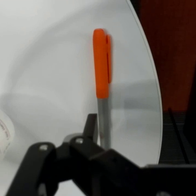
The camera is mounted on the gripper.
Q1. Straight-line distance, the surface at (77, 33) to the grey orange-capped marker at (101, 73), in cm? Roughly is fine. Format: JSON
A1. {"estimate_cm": 4}

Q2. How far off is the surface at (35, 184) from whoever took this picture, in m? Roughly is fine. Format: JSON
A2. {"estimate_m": 0.08}

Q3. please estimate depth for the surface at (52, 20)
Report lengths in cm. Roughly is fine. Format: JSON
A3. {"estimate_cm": 18}

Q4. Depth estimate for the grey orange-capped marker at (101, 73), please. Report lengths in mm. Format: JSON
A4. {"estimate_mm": 191}

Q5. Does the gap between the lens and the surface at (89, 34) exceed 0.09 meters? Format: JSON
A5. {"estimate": true}

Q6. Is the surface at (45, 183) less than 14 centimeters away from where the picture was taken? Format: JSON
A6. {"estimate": true}

